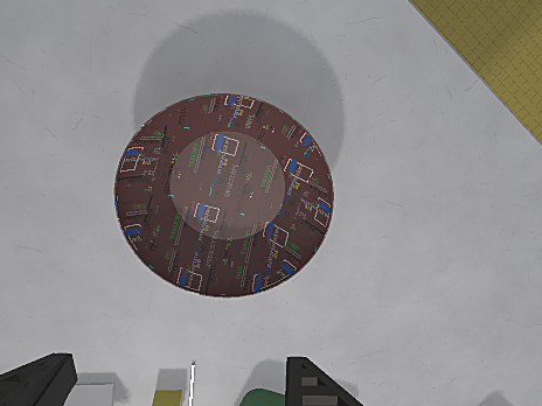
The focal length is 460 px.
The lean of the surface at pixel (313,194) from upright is 40°.
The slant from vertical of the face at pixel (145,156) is 40°.
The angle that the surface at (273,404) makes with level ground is 90°.
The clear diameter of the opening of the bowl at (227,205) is 159 mm.
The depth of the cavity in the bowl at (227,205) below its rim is 40 mm.
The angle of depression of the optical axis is 70°.
